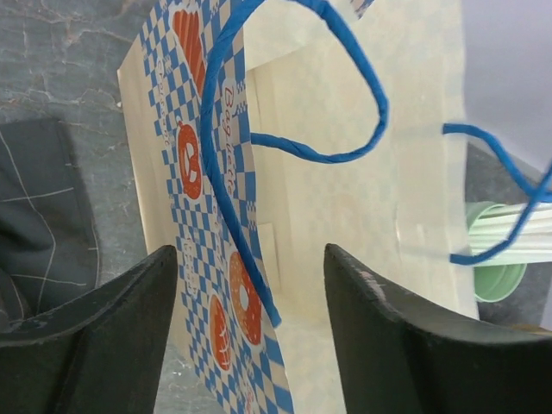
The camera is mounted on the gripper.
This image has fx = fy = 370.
| measured depth of point (125, 170) (cm) | 37.9 |
| 3D distance between point (125, 170) and point (26, 172) (cm) | 9.0 |
| estimated 3D distance, point (202, 327) to point (423, 257) (cm) | 16.3 |
| distance camera to point (202, 327) (cm) | 27.7 |
